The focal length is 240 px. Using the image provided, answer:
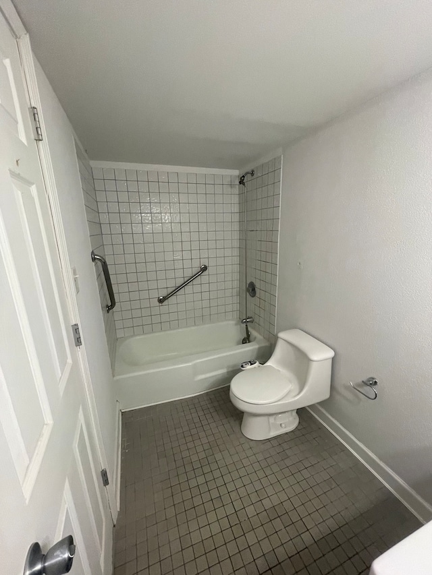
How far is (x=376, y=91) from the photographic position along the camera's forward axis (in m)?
1.12

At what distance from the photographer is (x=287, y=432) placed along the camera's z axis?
1.69 m

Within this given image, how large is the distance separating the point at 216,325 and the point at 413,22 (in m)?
2.50

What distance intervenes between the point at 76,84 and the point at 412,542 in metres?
1.88

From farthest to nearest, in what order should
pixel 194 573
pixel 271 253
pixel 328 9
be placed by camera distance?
pixel 271 253 → pixel 194 573 → pixel 328 9

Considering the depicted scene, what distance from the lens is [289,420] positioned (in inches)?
67.0

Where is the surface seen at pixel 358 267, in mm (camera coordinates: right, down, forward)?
(803, -114, 1359)

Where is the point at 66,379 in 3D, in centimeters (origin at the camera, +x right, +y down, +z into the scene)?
(-47, 29, 76)

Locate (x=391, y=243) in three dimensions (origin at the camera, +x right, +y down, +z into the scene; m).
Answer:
(0.86, -0.22, 1.18)

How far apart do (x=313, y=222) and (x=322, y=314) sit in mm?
634

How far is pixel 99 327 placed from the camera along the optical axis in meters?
1.48

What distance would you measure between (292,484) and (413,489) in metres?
0.59

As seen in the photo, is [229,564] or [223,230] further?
[223,230]

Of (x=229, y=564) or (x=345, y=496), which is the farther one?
(x=345, y=496)

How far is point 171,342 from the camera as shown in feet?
8.75

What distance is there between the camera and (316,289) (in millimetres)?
1676

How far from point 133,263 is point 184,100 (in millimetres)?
1573

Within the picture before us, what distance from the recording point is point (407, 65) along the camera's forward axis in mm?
943

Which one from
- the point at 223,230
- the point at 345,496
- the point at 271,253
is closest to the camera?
the point at 345,496

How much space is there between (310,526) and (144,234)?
2380 millimetres

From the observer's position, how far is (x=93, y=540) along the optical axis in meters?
0.82

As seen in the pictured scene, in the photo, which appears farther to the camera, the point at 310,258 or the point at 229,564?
the point at 310,258

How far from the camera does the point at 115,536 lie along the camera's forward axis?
1145 mm
